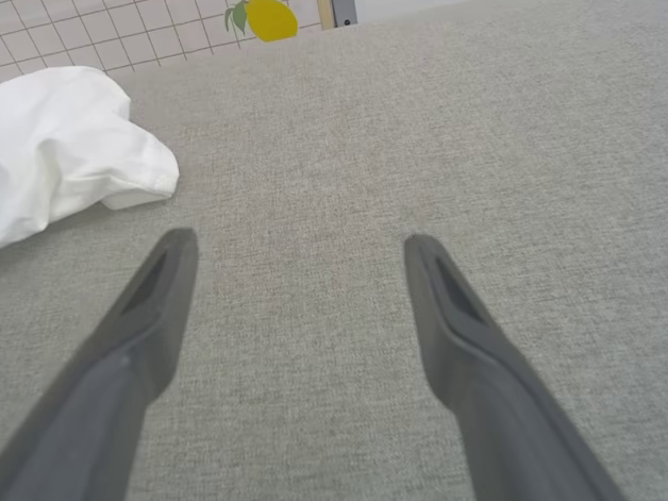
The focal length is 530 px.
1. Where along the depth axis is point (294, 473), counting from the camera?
I'd say 15.1 centimetres.
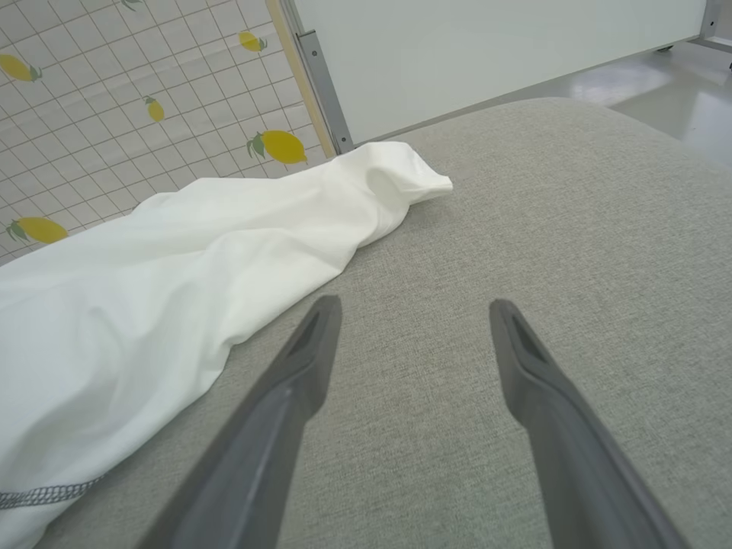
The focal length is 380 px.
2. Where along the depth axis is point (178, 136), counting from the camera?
I'd say 78.8 centimetres.
